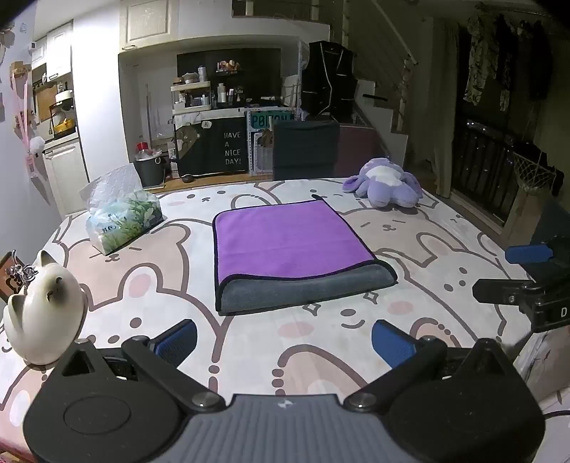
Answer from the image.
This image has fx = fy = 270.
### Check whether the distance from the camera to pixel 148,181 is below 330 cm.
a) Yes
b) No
a)

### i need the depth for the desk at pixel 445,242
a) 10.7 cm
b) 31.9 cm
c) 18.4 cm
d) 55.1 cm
d)

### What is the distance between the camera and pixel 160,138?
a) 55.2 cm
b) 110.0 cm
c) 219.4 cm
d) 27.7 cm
c)

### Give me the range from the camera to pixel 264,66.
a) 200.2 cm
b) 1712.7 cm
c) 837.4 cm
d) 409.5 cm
a)

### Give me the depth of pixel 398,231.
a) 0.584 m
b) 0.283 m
a)

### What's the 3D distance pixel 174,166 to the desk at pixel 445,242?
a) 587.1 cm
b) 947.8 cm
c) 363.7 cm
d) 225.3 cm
d)

